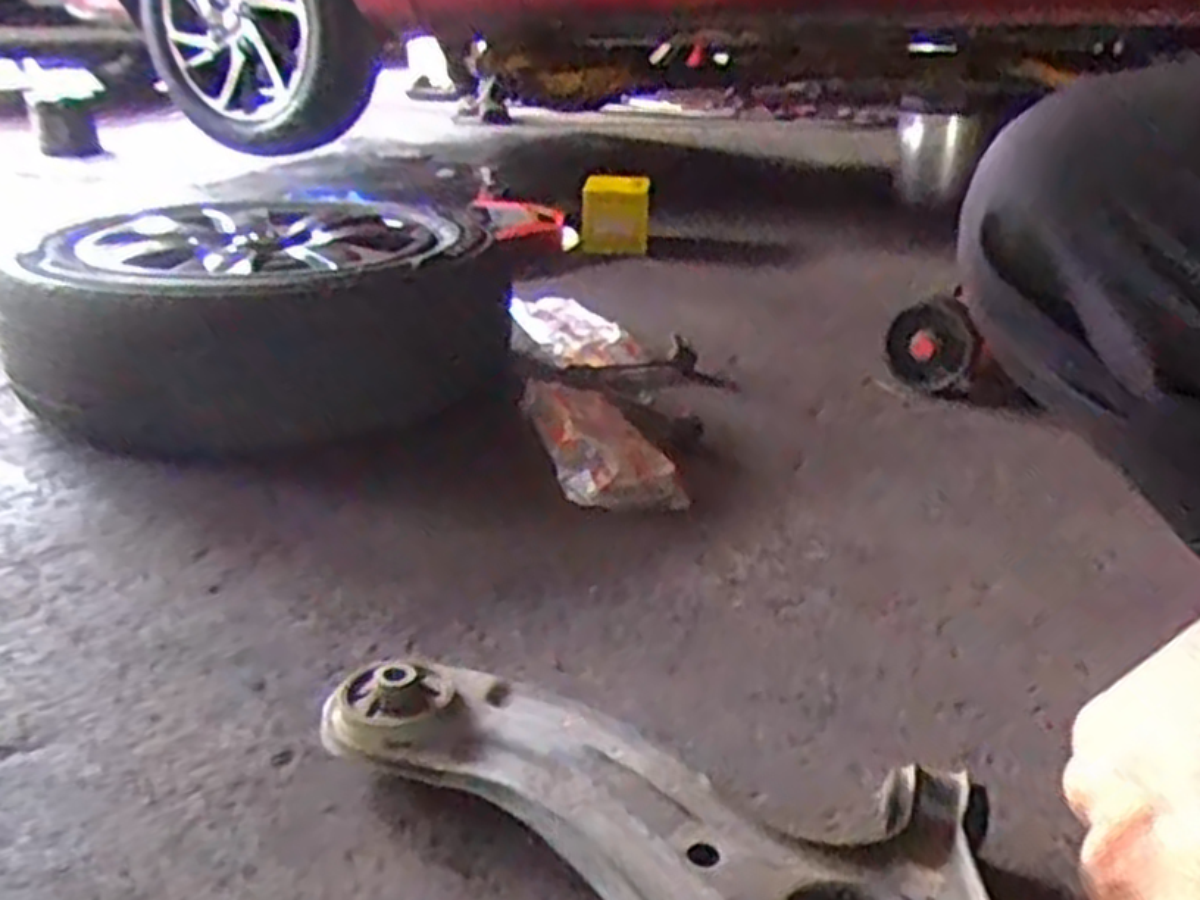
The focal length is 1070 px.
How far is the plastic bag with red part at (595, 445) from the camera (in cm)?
105.0
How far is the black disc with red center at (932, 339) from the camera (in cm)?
127.1
